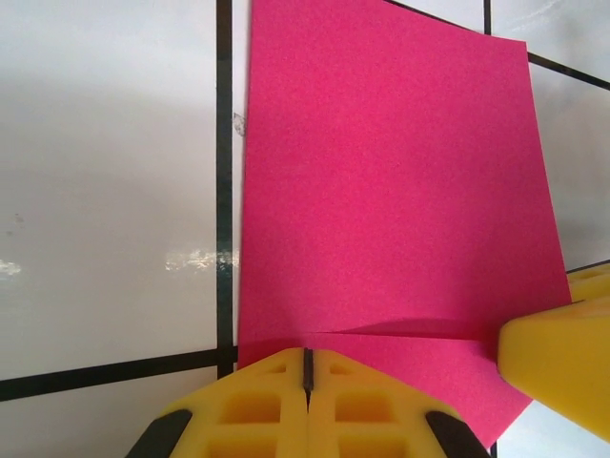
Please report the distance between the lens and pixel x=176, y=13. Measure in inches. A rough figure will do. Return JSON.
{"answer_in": 3}
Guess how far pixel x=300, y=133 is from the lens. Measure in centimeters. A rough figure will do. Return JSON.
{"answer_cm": 10}
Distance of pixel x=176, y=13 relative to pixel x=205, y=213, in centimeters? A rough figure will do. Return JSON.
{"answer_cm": 5}
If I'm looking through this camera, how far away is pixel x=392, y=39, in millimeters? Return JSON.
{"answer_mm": 115}
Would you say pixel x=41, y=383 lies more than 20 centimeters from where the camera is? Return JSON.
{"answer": false}
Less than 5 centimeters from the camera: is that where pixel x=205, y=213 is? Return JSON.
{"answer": false}
